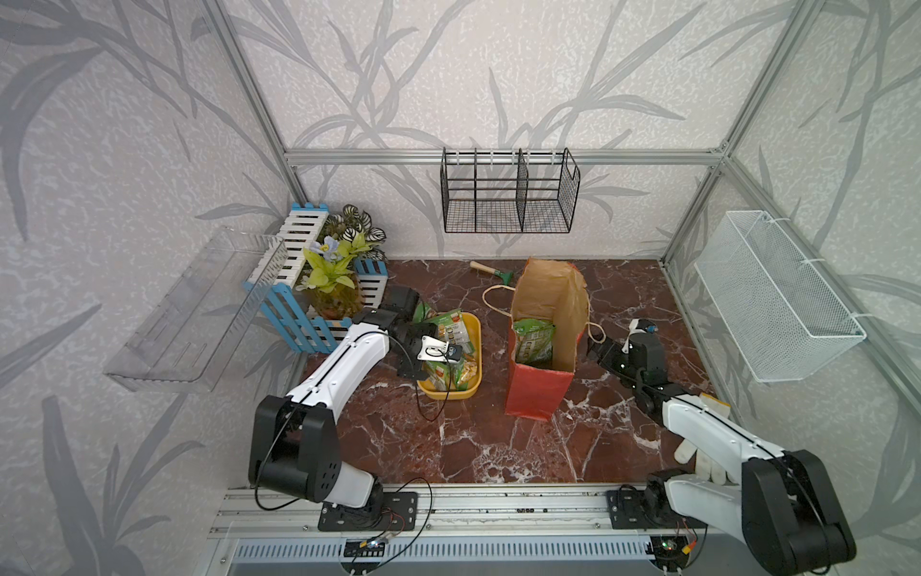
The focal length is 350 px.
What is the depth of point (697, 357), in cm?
99.7
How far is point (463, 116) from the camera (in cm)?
90.5
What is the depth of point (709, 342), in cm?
106.3
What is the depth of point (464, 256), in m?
1.265
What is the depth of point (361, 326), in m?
0.592
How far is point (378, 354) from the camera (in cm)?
58.2
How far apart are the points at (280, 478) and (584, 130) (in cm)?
97.3
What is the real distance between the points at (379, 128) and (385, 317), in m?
0.561
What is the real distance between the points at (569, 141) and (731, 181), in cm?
43.3
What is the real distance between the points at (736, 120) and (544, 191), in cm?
50.9
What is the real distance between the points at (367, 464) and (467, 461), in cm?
23.4
